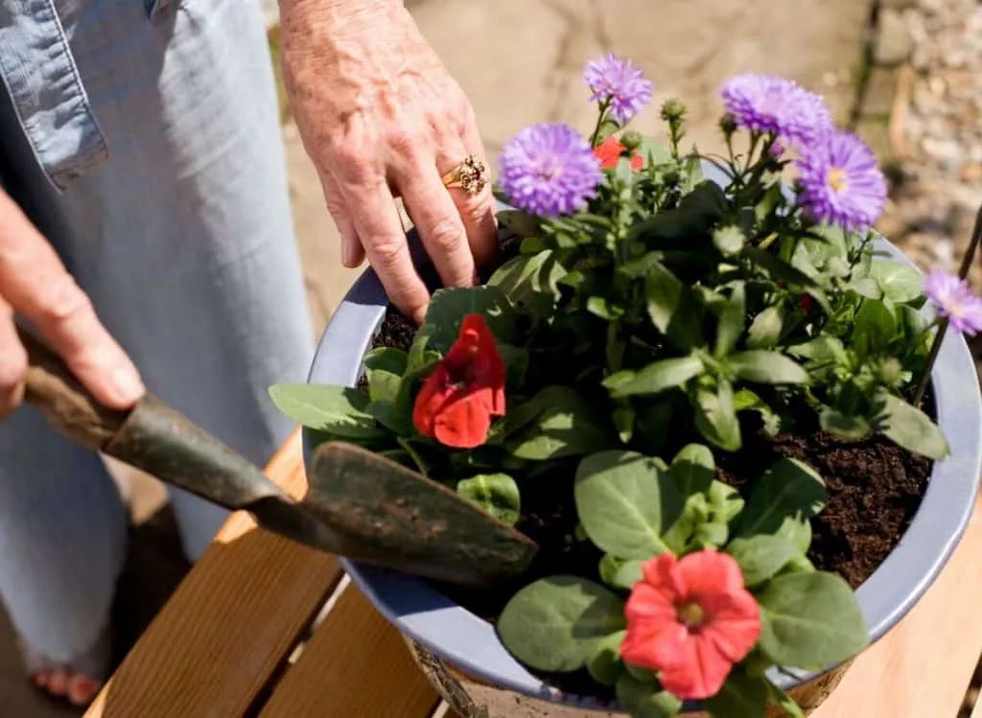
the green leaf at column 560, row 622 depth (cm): 74
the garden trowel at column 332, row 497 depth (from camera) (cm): 73
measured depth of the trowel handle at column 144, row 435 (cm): 69
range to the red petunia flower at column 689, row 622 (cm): 70
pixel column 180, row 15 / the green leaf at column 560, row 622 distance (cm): 45
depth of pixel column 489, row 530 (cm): 75
